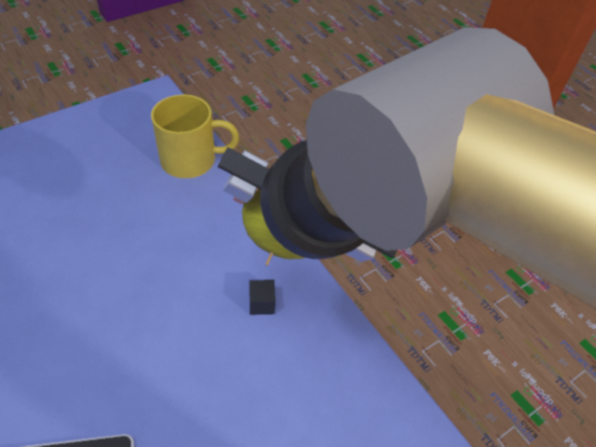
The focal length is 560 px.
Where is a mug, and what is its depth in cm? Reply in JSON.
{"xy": [190, 145], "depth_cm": 75.6}
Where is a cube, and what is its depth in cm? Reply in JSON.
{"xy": [262, 297], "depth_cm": 65.1}
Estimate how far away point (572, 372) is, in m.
1.405
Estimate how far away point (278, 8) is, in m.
2.382
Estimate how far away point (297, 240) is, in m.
0.336
